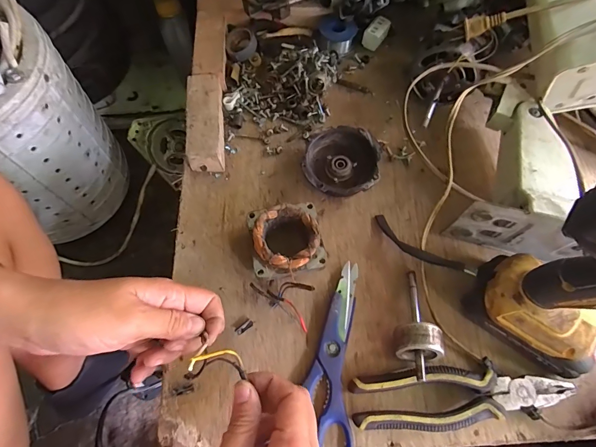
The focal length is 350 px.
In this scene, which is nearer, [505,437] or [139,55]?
[505,437]

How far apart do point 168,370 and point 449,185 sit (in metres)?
0.329

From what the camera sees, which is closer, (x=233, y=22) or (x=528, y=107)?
(x=528, y=107)

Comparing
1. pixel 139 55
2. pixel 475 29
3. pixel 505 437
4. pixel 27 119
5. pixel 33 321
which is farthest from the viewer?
pixel 139 55

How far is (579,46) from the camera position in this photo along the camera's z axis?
1.117ft

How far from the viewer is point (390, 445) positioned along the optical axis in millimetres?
312

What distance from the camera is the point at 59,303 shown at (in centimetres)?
20.7

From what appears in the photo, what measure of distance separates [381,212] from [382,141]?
0.330ft

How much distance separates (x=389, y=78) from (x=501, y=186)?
22.4cm

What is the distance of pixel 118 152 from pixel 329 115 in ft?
1.543

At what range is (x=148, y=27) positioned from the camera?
2.407 feet

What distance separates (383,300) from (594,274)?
0.574 ft

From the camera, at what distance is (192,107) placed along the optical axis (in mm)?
417

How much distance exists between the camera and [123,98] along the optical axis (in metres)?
0.779

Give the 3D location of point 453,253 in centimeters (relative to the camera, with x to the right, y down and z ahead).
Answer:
(17.4, 3.4, 38.7)

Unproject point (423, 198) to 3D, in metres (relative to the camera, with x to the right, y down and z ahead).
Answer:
(0.150, -0.029, 0.412)

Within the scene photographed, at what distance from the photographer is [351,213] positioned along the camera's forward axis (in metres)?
0.407

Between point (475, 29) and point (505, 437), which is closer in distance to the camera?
point (505, 437)

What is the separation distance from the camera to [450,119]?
35.3 centimetres

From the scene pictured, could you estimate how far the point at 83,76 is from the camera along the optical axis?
0.726 metres

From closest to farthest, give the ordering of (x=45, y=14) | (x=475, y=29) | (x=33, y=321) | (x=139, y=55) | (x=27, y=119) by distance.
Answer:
(x=33, y=321)
(x=475, y=29)
(x=27, y=119)
(x=45, y=14)
(x=139, y=55)

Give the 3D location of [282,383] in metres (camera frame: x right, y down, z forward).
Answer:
(-0.011, 0.109, 0.236)

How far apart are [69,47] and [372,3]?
0.605 m
